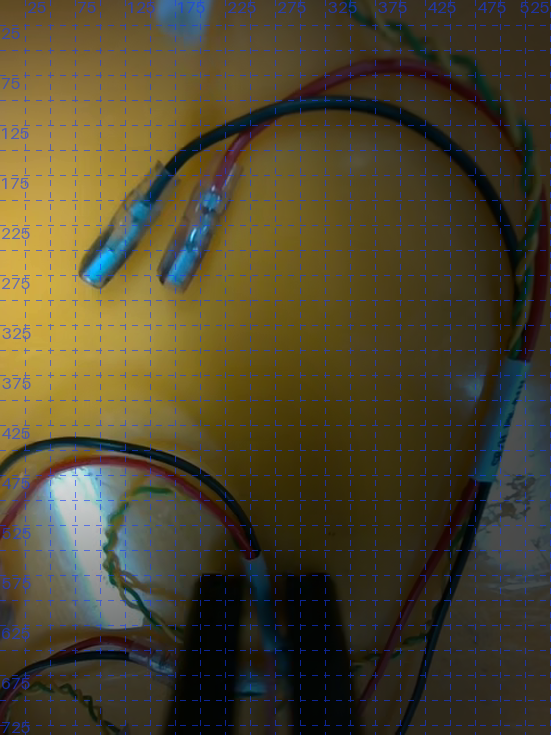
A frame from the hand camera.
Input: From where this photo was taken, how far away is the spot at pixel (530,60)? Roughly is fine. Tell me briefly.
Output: Estimated at 62 mm.
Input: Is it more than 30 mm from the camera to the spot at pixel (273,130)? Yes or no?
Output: yes
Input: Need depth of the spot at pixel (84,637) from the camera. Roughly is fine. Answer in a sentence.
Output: The depth is 110 mm.
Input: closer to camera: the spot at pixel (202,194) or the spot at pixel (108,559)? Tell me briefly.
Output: the spot at pixel (202,194)
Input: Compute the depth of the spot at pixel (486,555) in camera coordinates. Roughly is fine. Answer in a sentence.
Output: The spot at pixel (486,555) sits about 90 mm away.
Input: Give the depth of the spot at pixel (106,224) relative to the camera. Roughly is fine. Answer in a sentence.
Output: It's roughly 76 mm from the lens.
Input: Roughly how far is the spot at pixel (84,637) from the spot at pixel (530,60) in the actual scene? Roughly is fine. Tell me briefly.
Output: Just about 144 mm.
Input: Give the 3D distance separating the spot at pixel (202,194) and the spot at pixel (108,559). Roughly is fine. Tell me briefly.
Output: Roughly 81 mm in a straight line.
